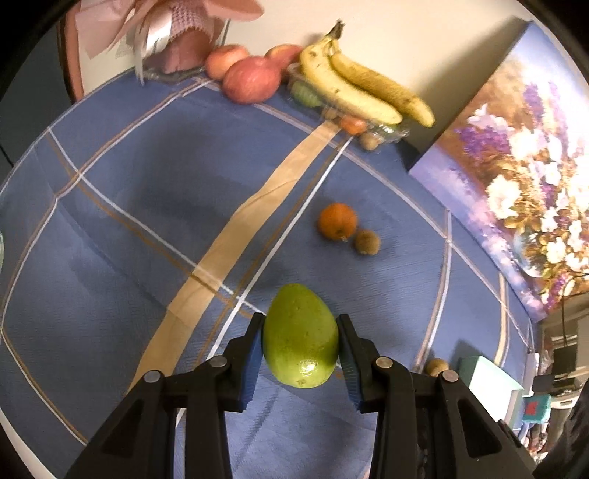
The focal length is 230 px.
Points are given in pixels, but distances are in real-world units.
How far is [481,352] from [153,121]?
54.9cm

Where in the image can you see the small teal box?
(536, 407)

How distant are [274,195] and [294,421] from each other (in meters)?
0.202

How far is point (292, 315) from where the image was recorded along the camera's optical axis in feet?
0.306

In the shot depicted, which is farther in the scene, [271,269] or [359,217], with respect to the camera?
[359,217]

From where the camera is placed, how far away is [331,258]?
20.6 cm

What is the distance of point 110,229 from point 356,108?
305mm

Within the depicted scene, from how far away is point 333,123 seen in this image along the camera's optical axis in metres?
0.285

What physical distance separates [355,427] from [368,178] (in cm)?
27.5

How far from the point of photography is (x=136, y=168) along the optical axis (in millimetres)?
173

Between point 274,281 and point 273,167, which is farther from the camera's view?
point 273,167

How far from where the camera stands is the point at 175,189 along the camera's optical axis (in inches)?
7.07

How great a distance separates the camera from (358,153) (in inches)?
10.79

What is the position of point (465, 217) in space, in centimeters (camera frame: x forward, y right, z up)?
(30.0, 28.3, 7.1)

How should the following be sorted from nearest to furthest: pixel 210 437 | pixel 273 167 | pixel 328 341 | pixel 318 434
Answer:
pixel 210 437 → pixel 328 341 → pixel 318 434 → pixel 273 167

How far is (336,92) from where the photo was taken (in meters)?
0.226

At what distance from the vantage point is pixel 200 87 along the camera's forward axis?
9.38 inches

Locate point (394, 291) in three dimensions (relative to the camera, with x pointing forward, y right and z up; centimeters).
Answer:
(21.6, 9.9, -3.3)
